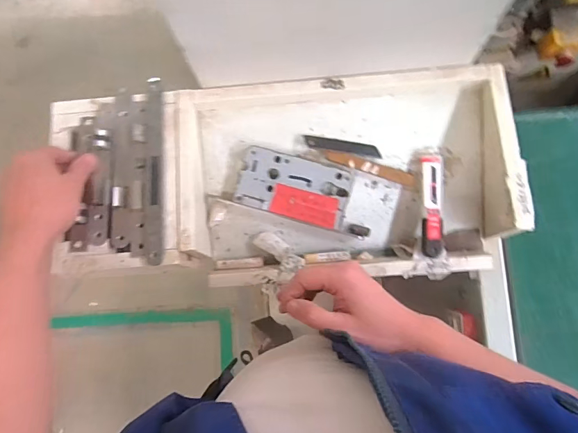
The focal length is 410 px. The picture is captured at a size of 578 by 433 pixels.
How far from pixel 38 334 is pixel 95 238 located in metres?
0.147

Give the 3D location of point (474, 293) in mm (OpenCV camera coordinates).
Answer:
(326, 135, 723)

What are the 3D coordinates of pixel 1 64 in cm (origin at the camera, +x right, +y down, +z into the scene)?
(-131.5, -69.5, 187.7)

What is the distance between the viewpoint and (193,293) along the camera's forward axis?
1.777m

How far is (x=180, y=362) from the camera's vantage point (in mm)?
1740

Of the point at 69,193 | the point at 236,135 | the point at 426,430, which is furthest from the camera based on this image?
the point at 236,135

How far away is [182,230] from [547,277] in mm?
624

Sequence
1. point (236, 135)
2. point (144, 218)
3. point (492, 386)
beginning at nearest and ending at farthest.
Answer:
1. point (492, 386)
2. point (144, 218)
3. point (236, 135)

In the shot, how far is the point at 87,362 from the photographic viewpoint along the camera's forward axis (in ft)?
5.275

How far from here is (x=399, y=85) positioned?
0.524 m

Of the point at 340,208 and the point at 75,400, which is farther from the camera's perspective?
the point at 75,400

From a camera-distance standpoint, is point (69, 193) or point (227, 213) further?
point (227, 213)

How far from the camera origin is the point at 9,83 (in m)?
1.875

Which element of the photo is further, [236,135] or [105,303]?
[105,303]

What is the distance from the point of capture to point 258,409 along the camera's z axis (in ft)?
0.980

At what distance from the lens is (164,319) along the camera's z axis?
1.743m

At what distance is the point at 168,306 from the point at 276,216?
4.466 feet

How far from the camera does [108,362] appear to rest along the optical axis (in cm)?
164.3

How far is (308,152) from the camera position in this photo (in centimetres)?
53.1

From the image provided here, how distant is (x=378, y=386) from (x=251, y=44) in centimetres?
36.4

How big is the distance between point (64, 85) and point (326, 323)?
80.45 inches

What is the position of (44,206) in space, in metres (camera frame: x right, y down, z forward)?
(-0.232, -0.010, 0.389)

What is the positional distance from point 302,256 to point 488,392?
32.6 centimetres
